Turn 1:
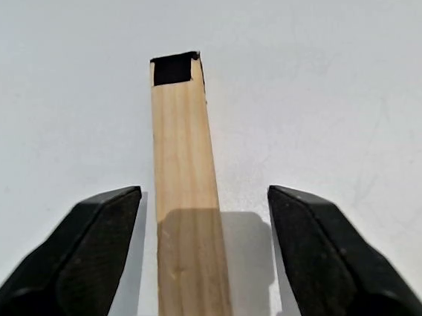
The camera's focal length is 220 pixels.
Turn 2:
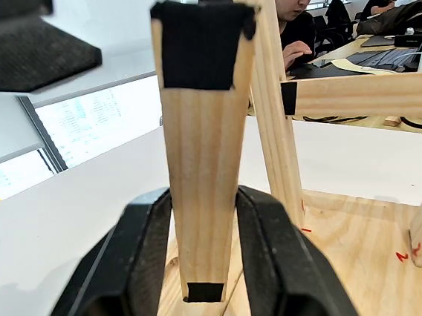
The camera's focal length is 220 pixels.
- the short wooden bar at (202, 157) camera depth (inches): 3.2
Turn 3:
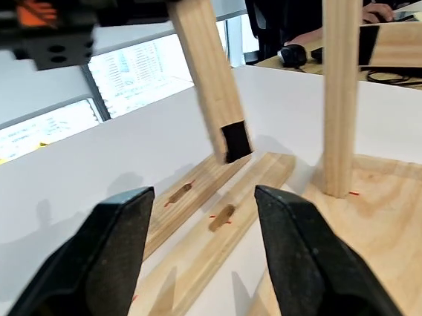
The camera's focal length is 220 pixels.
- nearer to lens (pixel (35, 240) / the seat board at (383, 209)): seat board at (383, 209)
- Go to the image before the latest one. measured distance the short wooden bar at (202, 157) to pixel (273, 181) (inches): 4.6
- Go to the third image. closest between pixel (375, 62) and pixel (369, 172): pixel (375, 62)
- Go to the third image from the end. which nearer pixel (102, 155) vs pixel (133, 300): pixel (133, 300)
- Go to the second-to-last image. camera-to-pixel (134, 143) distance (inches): 20.7
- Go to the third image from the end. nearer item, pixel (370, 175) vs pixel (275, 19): pixel (370, 175)
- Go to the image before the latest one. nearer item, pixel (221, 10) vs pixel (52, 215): pixel (221, 10)
